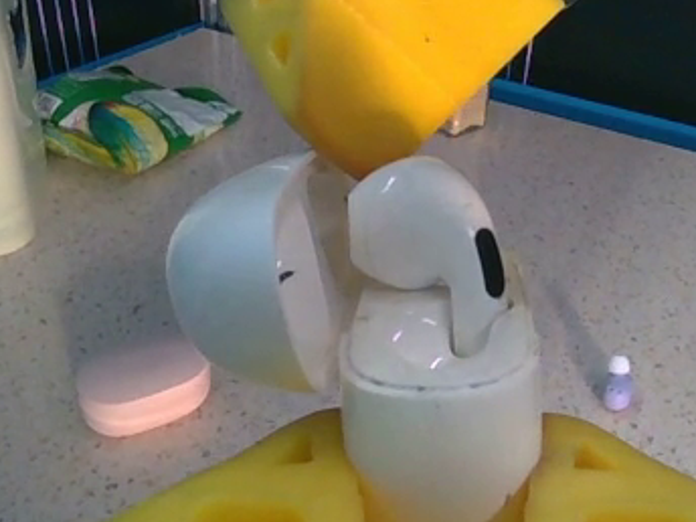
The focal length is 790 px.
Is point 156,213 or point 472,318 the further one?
point 156,213

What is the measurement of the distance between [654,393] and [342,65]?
1.146ft

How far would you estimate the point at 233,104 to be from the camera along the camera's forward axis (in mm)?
685

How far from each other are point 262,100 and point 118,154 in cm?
18.1

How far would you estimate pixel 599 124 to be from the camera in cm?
70.9

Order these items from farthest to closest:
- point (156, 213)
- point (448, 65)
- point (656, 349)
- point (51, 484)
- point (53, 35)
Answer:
point (53, 35) → point (156, 213) → point (656, 349) → point (51, 484) → point (448, 65)

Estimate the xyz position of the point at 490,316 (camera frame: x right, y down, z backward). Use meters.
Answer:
(0.013, 0.005, -0.074)

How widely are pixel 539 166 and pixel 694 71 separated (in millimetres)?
203

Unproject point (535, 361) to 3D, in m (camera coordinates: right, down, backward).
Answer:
(0.018, 0.009, -0.074)

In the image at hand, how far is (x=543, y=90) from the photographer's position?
754 mm

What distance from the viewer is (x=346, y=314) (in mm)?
84

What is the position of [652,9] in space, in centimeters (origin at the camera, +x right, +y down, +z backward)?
(27.2, -22.5, -66.2)

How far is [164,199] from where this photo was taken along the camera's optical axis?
551 millimetres

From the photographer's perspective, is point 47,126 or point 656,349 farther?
point 47,126

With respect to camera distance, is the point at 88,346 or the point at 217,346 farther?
the point at 88,346

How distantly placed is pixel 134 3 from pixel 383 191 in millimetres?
812

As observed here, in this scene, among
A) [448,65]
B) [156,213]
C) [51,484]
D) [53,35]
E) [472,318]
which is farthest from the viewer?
[53,35]

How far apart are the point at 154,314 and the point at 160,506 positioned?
38.7 centimetres

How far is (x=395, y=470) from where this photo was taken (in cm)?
7.4

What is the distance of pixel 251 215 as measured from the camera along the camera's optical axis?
7.4cm

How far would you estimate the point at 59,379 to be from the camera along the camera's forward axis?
407mm

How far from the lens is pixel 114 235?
1.681 ft
